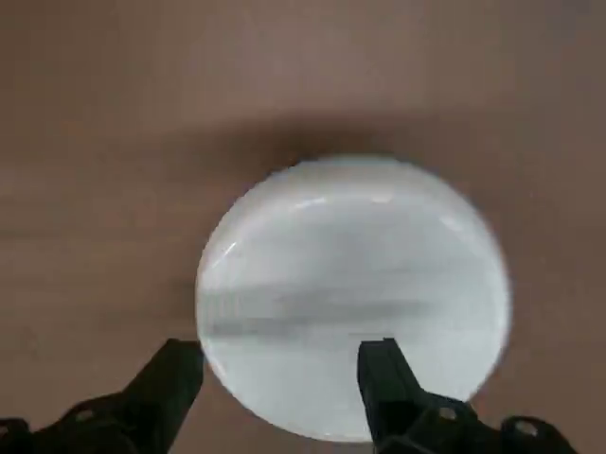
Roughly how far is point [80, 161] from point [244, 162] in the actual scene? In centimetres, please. 9.0 cm.
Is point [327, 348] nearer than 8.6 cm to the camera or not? No.
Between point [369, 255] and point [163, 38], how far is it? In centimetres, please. 14.5 cm.
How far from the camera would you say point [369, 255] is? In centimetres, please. 17.8 cm.
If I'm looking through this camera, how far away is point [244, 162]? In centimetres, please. 19.3 cm.
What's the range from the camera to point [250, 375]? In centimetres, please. 20.4 cm.
